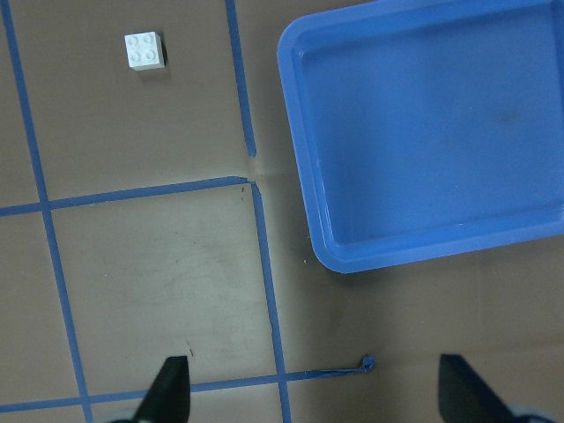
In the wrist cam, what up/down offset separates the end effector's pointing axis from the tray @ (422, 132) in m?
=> up by 0.112 metres
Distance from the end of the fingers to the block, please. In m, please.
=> 0.378 metres
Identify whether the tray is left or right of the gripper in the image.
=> right
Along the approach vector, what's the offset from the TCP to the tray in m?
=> 0.301 metres
